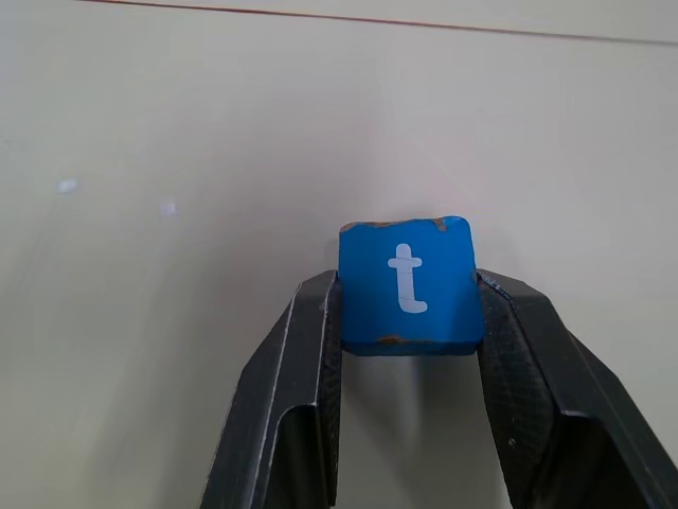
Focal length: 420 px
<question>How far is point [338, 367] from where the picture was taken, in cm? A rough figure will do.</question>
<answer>8 centimeters</answer>
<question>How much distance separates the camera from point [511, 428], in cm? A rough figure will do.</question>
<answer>7 centimeters</answer>
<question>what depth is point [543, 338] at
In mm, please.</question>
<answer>67 millimeters</answer>
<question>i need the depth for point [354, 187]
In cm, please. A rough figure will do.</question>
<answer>13 centimeters</answer>
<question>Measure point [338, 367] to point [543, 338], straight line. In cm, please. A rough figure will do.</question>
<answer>4 centimeters</answer>
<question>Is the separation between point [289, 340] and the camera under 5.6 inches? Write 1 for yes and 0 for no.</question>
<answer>1</answer>
